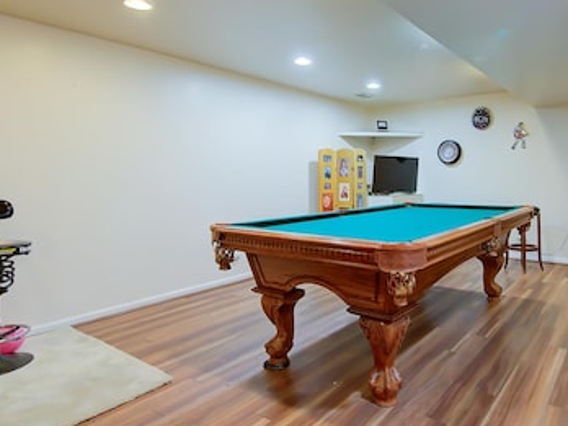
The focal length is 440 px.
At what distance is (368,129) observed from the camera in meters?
7.60

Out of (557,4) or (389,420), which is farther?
(557,4)

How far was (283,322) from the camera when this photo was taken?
110 inches

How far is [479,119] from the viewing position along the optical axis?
21.8 feet

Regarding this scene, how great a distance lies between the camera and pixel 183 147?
462 centimetres

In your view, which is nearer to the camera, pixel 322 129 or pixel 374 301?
pixel 374 301

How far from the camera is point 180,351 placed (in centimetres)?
307

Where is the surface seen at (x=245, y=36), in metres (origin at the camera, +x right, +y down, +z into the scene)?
(-0.33, -1.49, 3.91)

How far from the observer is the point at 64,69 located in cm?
371

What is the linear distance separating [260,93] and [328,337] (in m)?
3.32

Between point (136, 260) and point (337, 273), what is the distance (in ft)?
8.17

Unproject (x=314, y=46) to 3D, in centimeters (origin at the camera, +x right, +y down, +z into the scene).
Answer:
(27, -151, 420)

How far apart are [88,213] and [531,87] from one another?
4.71 m

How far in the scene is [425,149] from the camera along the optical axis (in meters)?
7.16

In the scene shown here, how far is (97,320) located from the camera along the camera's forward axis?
3.79 m

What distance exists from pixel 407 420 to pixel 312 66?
381cm

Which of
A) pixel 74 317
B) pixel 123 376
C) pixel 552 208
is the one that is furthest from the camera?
pixel 552 208

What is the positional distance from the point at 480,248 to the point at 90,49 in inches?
141

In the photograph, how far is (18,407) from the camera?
230 centimetres

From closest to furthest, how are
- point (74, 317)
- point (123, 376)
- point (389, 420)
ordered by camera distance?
point (389, 420) → point (123, 376) → point (74, 317)

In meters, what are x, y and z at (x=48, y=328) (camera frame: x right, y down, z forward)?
(-1.91, 0.95, 3.52)

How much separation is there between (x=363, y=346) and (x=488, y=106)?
15.9ft

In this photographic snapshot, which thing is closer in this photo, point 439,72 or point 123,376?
point 123,376
